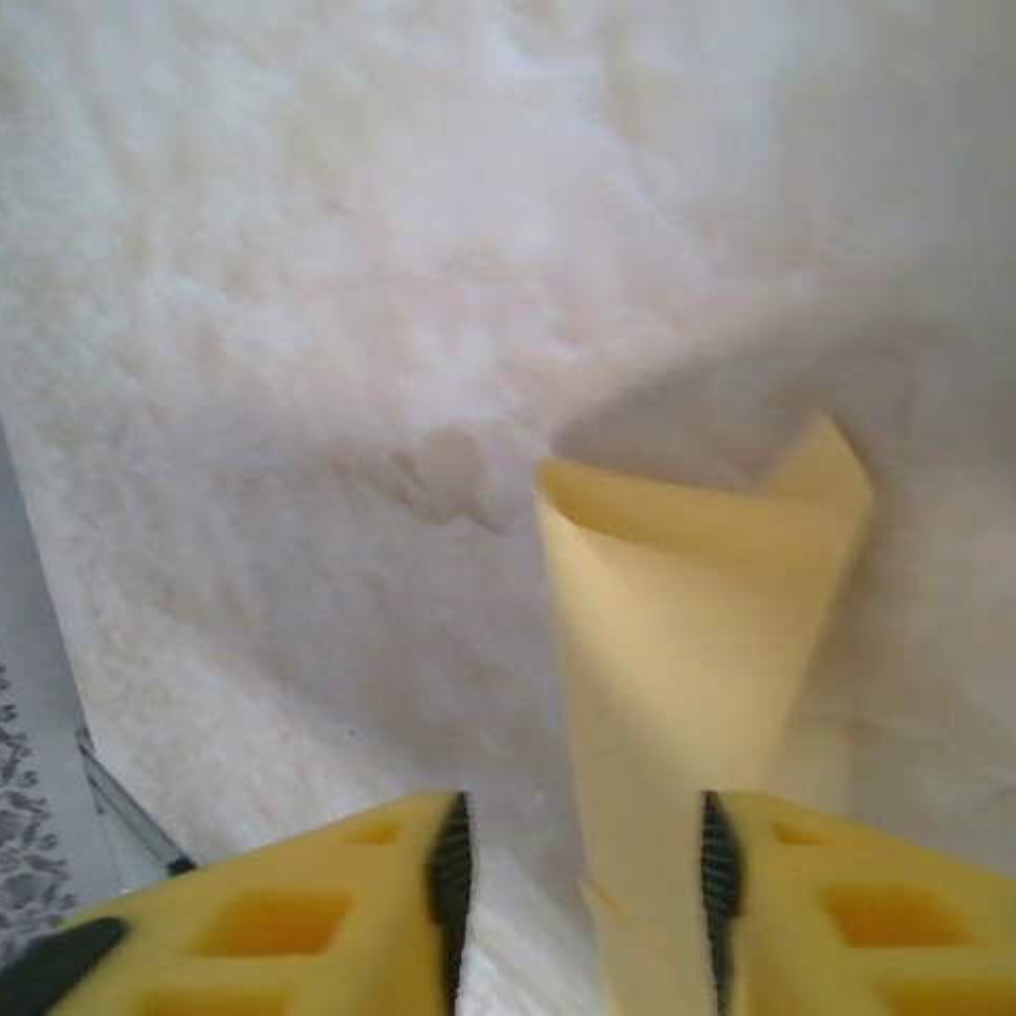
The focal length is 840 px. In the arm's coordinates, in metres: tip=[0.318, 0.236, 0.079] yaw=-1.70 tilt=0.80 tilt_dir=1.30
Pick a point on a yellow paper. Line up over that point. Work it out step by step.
Yellow paper: pixel (697, 593)
Where the gripper would land: (880, 627)
Gap right in the picture ≈ -0.029 m
Gap up in the picture ≈ 0.000 m
Picture right, in the arm's axes = (cos(yaw), sin(yaw)) = (cos(-1.70), sin(-1.70)) = (-0.129, -0.992)
Picture up, in the arm's axes = (-sin(yaw), cos(yaw)) = (0.992, -0.129)
Move = gap right * picture right + gap up * picture up = -0.029 * (-0.129, -0.992) + 0.000 * (0.992, -0.129) = (0.004, 0.029) m
Goal = tip + move = (0.318, 0.236) + (0.004, 0.029) = (0.322, 0.265) m
Distance to move = sqrt(0.004^2 + 0.029^2) = 0.029 m
Already lined up (within 0.02 m)? 0.029 >= 0.02, so no
